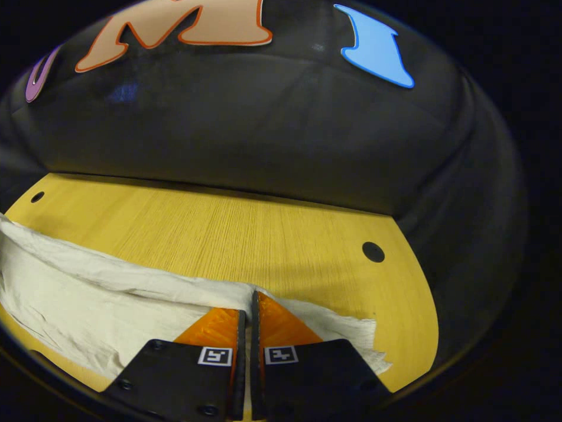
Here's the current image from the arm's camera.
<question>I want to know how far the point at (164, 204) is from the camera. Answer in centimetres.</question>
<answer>approximately 29.4 centimetres</answer>
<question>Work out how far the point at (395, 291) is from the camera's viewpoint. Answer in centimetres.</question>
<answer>approximately 25.8 centimetres</answer>
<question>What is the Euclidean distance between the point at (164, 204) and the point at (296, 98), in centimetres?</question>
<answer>approximately 29.5 centimetres</answer>
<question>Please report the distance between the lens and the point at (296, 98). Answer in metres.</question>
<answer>approximately 0.212 metres</answer>
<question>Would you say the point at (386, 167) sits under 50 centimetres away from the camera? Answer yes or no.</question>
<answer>yes</answer>
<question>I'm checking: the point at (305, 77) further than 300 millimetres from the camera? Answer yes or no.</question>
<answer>no</answer>
